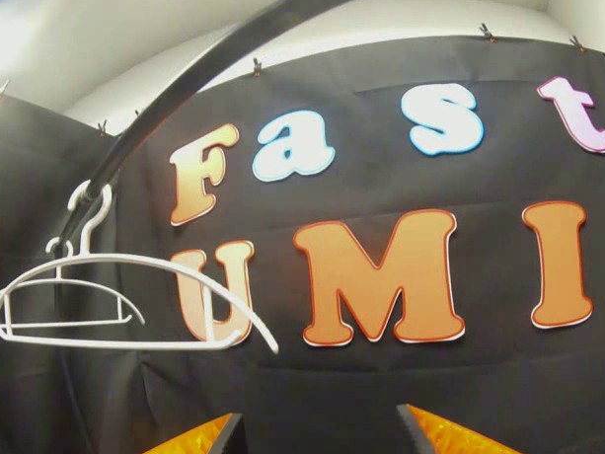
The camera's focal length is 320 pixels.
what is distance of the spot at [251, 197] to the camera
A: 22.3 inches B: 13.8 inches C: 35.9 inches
C
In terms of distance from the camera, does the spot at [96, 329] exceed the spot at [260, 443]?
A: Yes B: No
A
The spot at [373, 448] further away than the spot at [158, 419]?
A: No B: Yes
A
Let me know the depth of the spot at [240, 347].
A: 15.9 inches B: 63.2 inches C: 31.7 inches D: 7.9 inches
C
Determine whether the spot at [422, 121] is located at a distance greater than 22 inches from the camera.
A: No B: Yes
B
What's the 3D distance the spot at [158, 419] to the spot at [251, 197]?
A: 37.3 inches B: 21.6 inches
A
